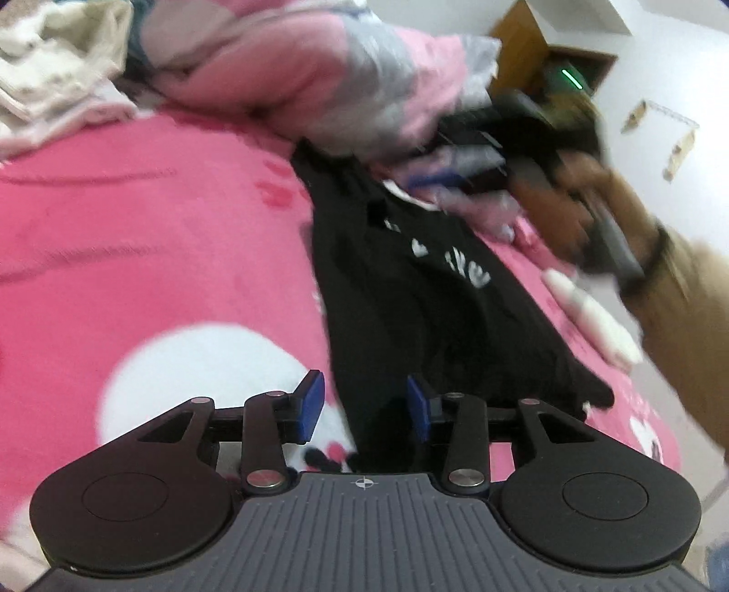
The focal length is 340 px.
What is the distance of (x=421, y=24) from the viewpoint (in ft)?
6.13

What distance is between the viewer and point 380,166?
1.884ft

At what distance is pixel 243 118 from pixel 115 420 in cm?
50.5

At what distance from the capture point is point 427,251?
40.4 centimetres

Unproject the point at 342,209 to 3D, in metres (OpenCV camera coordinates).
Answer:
(-0.026, -0.099, 0.370)

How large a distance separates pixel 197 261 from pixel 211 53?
335 mm

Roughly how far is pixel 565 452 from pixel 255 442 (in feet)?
0.24

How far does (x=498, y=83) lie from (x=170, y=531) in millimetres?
2866

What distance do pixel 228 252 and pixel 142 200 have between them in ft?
0.26

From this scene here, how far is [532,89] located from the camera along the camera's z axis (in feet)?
7.47

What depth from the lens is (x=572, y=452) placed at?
2.38 inches

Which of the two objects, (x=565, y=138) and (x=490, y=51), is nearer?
(x=565, y=138)

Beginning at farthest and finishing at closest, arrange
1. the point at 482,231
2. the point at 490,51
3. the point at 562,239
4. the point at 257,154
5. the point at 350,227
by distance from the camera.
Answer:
the point at 482,231 → the point at 490,51 → the point at 257,154 → the point at 350,227 → the point at 562,239

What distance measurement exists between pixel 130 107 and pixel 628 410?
83.7cm

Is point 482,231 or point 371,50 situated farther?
point 482,231

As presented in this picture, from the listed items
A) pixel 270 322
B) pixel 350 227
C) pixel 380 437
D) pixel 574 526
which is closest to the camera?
pixel 574 526

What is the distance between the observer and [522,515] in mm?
48

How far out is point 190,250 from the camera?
185 millimetres

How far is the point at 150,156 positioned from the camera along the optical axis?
0.24 metres

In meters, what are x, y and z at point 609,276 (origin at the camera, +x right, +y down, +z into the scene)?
(0.166, -0.015, 0.189)

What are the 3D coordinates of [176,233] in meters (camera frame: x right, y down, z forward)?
(-0.120, -0.041, 0.188)

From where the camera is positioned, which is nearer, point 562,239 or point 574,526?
point 574,526

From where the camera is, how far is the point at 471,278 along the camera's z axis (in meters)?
0.41
